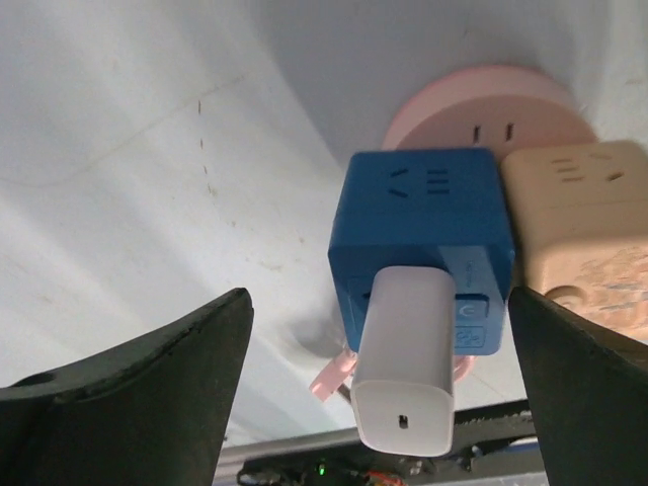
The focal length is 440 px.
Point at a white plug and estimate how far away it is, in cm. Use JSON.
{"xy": [404, 372], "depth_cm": 11.1}
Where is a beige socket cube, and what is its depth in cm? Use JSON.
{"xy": [616, 235], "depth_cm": 12.9}
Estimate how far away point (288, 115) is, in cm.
20.2
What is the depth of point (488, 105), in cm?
16.4
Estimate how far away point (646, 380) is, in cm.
7.1
